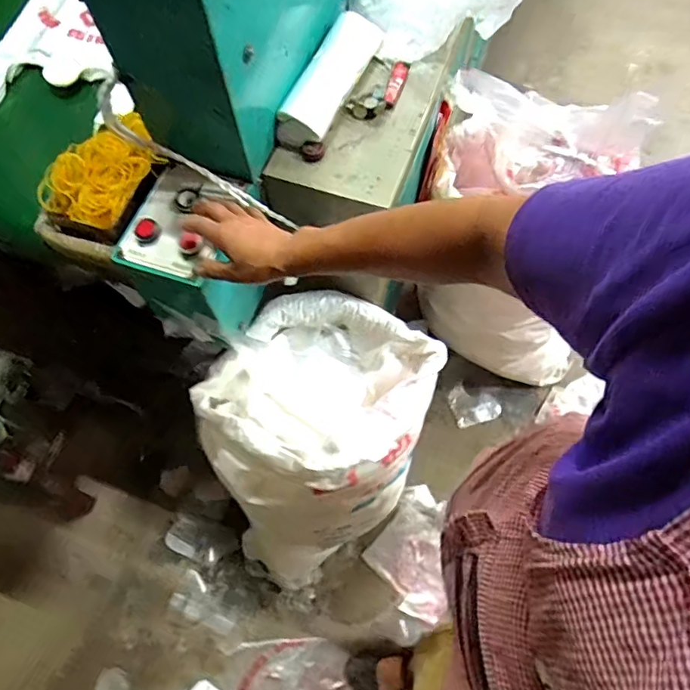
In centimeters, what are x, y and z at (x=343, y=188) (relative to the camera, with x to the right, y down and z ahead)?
(-0.2, -19.2, 62.0)

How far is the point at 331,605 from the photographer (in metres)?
1.131

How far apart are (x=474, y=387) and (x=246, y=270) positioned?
3.108 feet

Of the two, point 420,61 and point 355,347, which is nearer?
point 420,61

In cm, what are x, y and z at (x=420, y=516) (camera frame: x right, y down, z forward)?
(17.1, 39.0, 119.3)

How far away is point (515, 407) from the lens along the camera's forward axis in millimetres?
1288

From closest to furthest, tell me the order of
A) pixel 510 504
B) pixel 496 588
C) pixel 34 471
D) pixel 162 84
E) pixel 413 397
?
pixel 496 588 < pixel 510 504 < pixel 162 84 < pixel 413 397 < pixel 34 471

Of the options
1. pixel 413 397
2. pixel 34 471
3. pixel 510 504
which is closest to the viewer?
pixel 510 504

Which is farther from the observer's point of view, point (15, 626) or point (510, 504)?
point (15, 626)

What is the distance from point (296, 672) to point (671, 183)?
1162 mm

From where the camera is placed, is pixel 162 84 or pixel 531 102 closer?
pixel 162 84

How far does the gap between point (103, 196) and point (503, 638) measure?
2.054ft

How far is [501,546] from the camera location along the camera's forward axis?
0.437 m

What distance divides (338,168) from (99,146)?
0.310 metres

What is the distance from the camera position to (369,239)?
441 mm

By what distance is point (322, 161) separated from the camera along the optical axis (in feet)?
2.062

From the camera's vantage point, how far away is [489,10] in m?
0.657

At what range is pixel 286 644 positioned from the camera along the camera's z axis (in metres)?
1.104

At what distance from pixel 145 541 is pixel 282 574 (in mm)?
320

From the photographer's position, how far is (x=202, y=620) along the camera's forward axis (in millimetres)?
1117

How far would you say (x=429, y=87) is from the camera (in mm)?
681

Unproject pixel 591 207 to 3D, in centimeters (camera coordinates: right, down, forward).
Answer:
(13.9, -7.8, 29.1)

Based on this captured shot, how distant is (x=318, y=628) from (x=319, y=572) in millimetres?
108
